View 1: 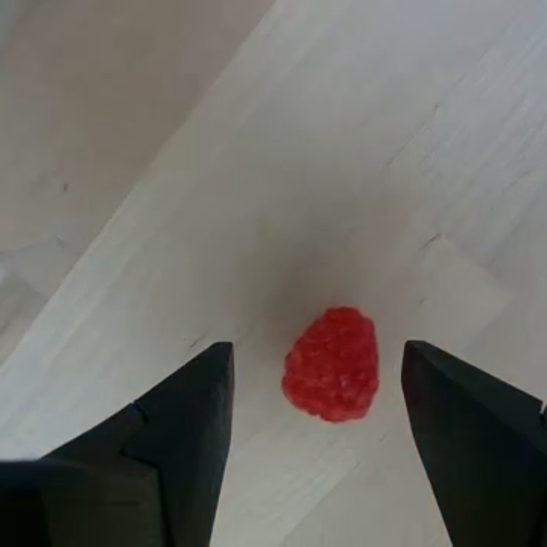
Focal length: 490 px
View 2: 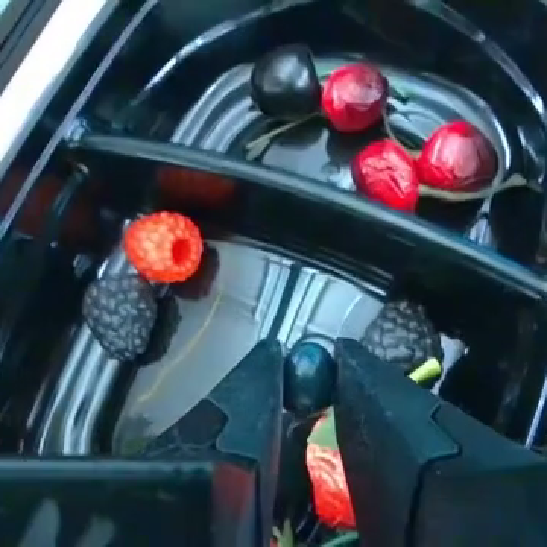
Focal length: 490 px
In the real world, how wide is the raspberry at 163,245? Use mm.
25 mm
